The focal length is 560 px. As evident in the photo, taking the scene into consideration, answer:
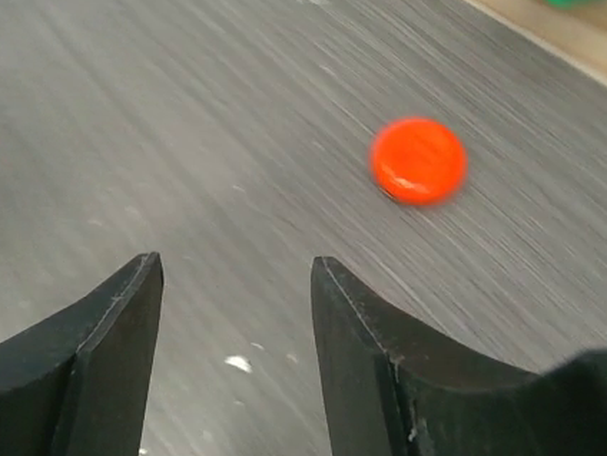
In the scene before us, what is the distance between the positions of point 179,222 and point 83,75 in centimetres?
13.0

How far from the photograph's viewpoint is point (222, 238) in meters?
0.31

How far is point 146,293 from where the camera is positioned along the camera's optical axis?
0.13m

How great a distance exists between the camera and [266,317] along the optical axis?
29.5 centimetres

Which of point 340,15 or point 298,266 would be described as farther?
point 340,15

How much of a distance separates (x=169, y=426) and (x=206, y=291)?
6.9 centimetres

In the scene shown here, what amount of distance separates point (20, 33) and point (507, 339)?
363 millimetres

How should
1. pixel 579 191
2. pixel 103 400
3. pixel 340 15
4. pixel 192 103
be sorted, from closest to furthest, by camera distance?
1. pixel 103 400
2. pixel 579 191
3. pixel 192 103
4. pixel 340 15

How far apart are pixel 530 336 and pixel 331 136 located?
148 millimetres

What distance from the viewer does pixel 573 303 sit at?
29.5cm

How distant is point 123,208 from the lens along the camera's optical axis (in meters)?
0.32

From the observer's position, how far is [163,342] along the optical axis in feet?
0.95

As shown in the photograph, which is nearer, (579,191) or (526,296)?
(526,296)

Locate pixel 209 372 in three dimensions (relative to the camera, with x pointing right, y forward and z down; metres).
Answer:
(-0.048, 0.285, 0.073)

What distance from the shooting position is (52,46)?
1.196ft

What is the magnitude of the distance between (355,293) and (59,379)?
62mm

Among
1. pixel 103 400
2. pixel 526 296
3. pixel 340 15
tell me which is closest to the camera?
pixel 103 400

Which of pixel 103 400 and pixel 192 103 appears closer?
pixel 103 400

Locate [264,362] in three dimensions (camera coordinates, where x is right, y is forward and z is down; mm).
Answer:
(-20, 286, 67)

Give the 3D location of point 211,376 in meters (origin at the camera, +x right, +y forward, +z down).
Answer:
(-0.047, 0.284, 0.075)

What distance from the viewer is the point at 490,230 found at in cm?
31.0

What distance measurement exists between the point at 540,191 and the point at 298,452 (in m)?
0.19

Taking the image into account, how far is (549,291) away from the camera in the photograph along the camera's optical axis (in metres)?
0.30
